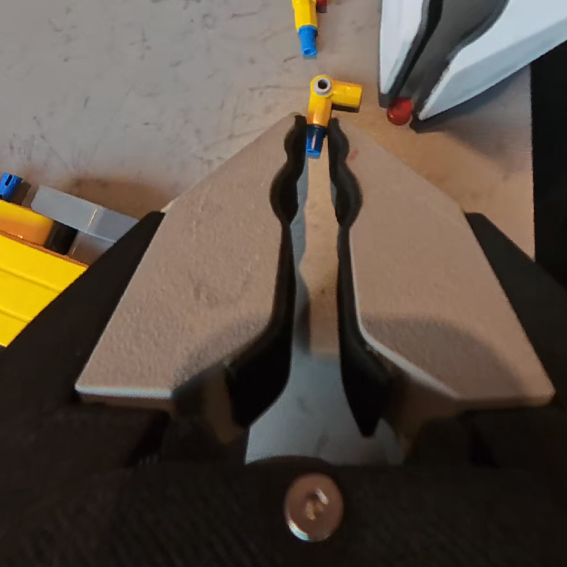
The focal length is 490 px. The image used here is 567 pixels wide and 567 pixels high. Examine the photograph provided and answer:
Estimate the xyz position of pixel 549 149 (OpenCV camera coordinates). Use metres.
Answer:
(0.133, -0.067, 0.223)

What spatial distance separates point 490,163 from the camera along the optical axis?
0.14 metres

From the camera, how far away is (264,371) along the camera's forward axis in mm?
76

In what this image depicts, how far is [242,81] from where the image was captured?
0.15m

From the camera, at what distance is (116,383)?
0.237ft

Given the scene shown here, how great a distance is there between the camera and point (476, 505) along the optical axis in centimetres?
5.6

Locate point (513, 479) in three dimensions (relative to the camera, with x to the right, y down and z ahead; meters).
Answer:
(0.025, 0.020, 0.057)

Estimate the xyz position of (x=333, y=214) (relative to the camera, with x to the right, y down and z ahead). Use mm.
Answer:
(16, -23, 147)

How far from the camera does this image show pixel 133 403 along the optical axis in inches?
2.79

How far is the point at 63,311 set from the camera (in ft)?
0.27

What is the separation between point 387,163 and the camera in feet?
0.34

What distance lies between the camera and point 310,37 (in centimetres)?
14.2
